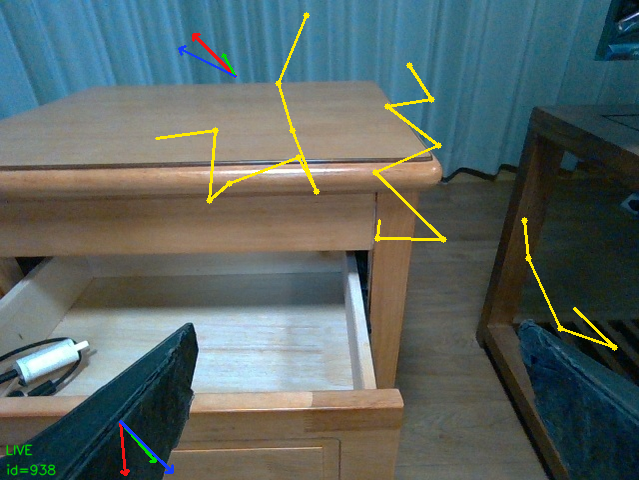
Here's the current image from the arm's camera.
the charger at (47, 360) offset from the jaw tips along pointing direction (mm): 189
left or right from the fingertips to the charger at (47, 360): left
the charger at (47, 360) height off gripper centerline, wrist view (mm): 209 down
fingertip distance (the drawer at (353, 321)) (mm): 265
